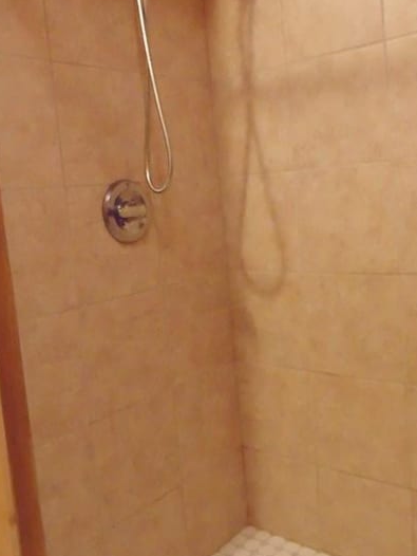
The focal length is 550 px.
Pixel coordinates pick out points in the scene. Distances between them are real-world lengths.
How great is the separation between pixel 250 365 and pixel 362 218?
0.62 meters

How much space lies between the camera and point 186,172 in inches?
65.3

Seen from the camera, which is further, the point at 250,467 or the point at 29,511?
the point at 250,467

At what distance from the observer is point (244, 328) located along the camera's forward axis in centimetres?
180

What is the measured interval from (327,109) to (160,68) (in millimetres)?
490

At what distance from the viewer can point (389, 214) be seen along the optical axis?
1.43 meters

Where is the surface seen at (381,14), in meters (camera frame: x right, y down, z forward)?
(0.43, -0.66, 1.35)

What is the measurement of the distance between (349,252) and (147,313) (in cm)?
59

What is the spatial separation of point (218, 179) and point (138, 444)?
834 millimetres

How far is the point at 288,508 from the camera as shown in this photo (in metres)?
1.80

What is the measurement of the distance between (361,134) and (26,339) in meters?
0.99

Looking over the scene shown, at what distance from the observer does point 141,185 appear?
153cm

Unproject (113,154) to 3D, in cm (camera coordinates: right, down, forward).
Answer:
(-25, -33, 146)

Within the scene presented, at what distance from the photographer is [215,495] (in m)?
1.79

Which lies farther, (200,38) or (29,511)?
(200,38)

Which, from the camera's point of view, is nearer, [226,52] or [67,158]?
[67,158]

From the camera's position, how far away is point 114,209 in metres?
1.45

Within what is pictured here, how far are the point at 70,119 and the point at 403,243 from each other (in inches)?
35.5

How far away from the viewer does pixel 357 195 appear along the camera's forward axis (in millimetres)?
1478

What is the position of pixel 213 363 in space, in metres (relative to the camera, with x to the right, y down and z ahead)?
(0.02, 0.27, 1.77)

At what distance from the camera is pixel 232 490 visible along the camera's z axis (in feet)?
6.07
